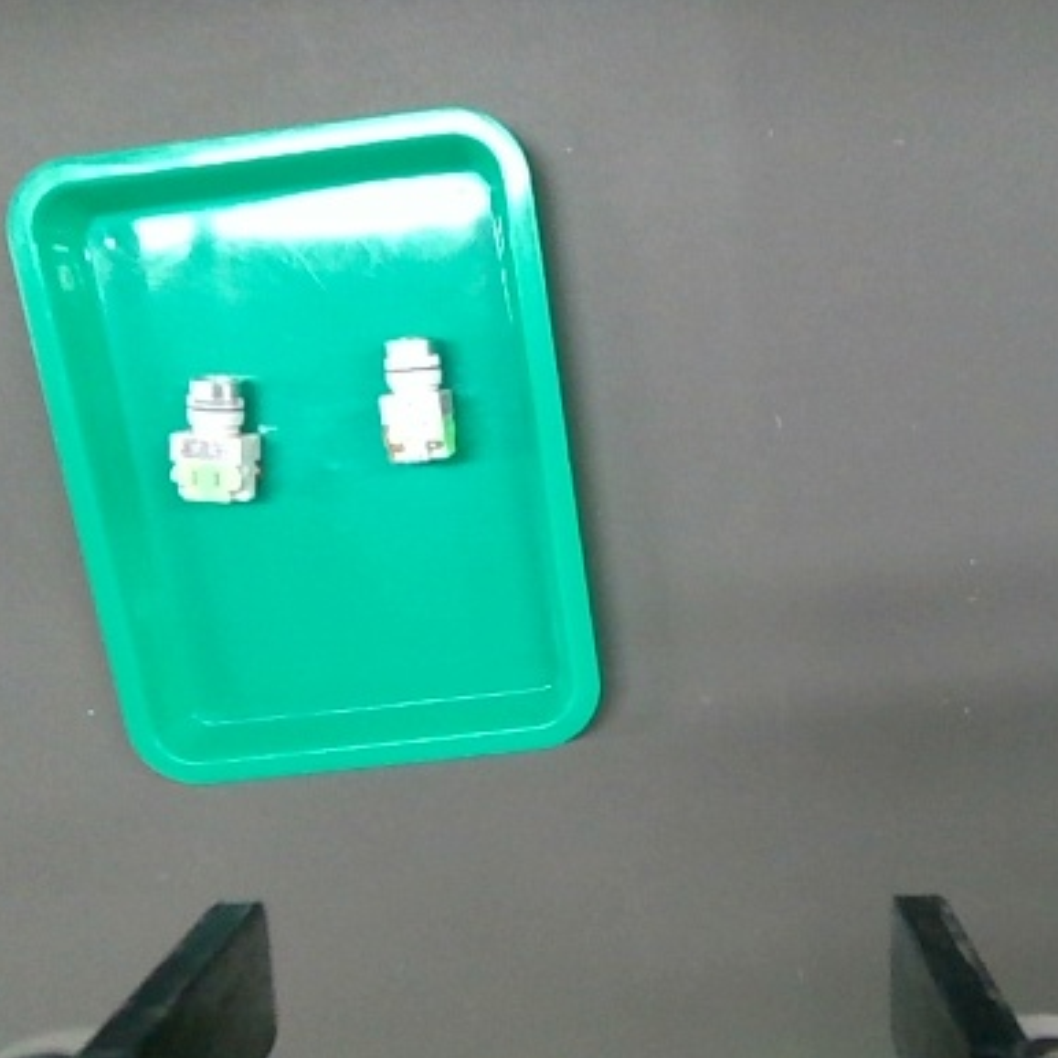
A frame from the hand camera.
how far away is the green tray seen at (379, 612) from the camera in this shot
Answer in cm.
I'd estimate 59.2 cm.
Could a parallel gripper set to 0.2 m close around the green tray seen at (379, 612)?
nope
